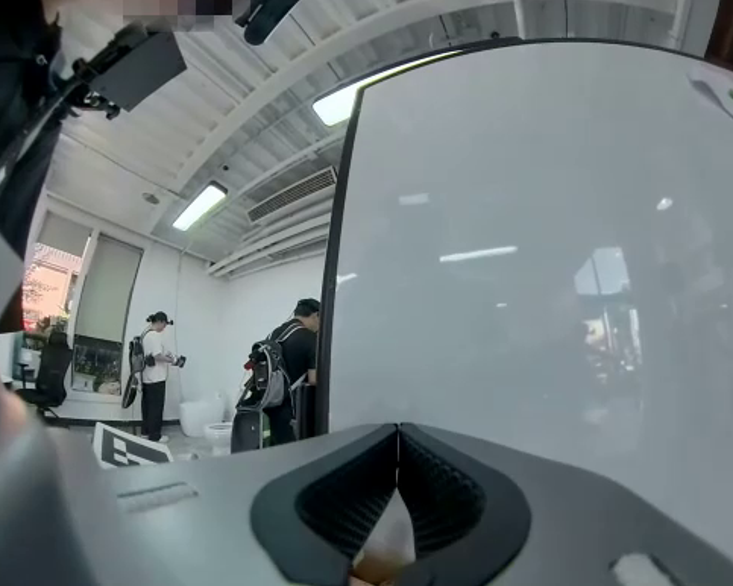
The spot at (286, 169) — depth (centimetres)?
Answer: 207.9 centimetres
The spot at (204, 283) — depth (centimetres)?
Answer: 365.2 centimetres
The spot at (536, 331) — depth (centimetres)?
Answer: 15.6 centimetres
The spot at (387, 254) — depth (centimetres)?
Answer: 25.1 centimetres
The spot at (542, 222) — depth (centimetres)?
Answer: 17.5 centimetres
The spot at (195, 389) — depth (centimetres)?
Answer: 313.3 centimetres
